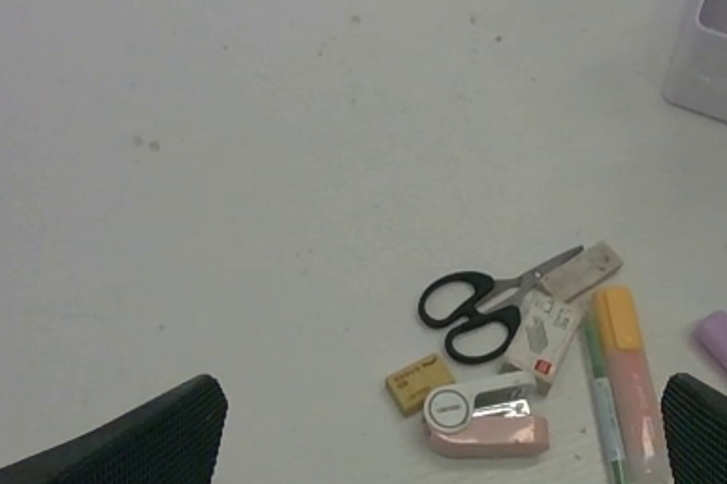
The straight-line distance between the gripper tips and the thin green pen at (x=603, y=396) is 28 centimetres.
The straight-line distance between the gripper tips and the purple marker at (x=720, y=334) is 32 centimetres.
